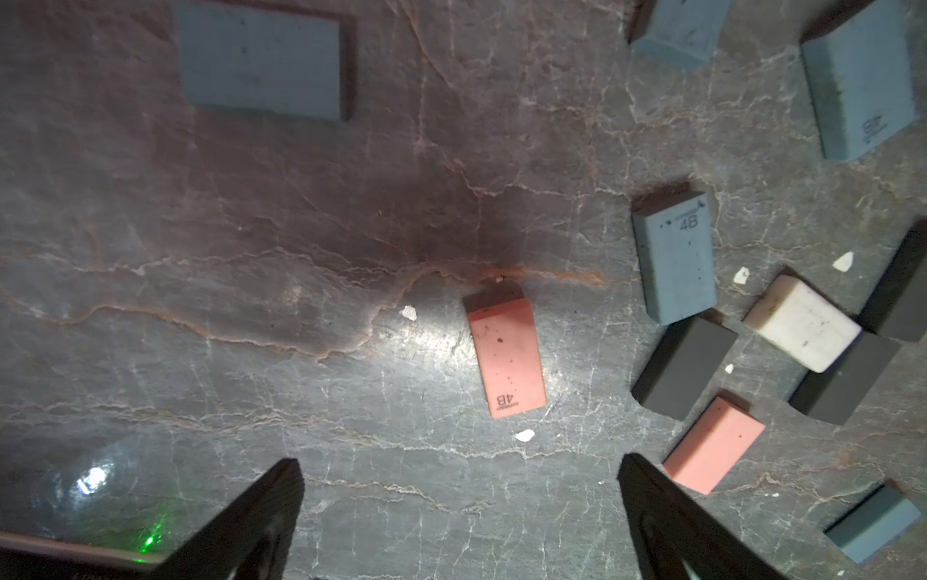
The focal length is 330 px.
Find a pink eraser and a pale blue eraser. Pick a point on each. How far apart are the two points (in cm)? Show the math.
Pink eraser: pixel (725, 429), depth ≈ 15.5 cm
Pale blue eraser: pixel (677, 29), depth ≈ 10.1 cm
Difference across the image ≈ 15.1 cm
Depth difference = 15.5 - 10.1 = 5.4 cm
Total distance = √(difference across the image² + depth difference²) = √(15.1² + 5.4²) = 16.0 cm
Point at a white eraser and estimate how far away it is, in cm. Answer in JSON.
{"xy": [793, 317], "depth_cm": 13.8}
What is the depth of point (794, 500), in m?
0.189
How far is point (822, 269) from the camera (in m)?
0.144
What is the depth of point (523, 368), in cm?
13.3
